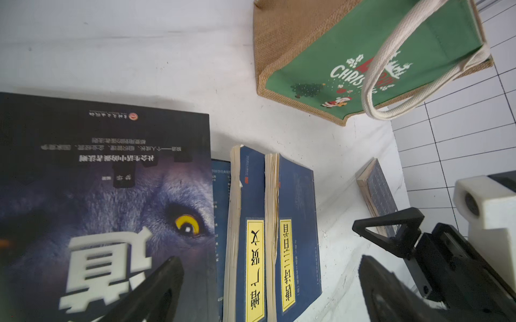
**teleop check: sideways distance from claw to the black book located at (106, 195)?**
Left 12.0 centimetres.

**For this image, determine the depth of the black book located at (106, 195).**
Approximately 13.5 centimetres.

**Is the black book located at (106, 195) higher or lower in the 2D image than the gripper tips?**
Higher.

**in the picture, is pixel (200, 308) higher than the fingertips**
No.

